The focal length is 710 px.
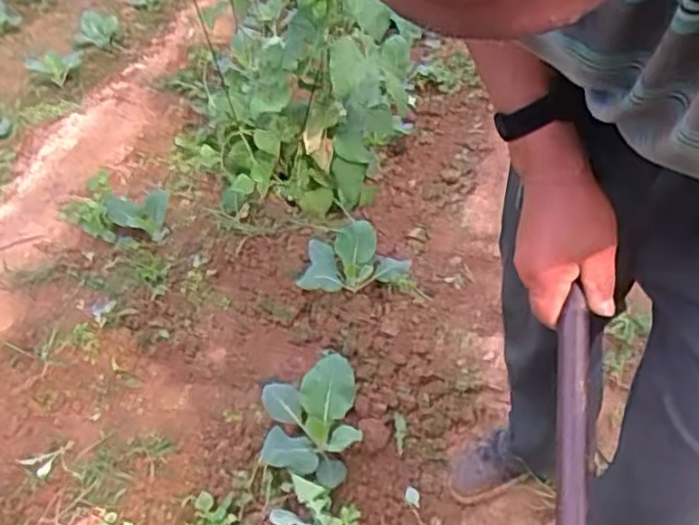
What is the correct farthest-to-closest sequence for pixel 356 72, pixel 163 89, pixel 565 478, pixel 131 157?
1. pixel 163 89
2. pixel 131 157
3. pixel 356 72
4. pixel 565 478

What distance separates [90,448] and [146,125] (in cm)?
136.0

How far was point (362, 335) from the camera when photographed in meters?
1.657

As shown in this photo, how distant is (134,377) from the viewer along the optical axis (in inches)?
61.80

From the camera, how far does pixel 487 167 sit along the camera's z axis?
7.085 ft

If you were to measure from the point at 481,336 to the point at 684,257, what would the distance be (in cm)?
104.6

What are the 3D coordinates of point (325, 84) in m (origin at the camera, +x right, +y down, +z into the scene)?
(-0.062, -0.458, 1.821)

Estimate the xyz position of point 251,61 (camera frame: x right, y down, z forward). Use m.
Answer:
(-0.378, -0.776, 2.727)

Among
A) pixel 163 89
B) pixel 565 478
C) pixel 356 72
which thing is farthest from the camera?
pixel 163 89

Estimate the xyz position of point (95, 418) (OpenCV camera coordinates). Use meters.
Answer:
(-0.538, 0.331, 1.498)

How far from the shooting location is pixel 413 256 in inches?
74.45

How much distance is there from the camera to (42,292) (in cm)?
176.7

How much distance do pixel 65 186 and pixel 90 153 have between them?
21.6cm

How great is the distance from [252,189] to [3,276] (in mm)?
676

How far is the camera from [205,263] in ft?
6.201

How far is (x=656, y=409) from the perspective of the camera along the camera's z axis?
61.0cm

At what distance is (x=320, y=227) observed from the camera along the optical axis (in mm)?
1952

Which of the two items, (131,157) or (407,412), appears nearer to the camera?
(407,412)

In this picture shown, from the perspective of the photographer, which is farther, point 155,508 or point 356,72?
point 356,72

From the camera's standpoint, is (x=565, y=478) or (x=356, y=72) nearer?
(x=565, y=478)

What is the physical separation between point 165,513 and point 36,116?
1.864 meters

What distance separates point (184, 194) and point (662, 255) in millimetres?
1731

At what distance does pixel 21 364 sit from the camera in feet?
5.213
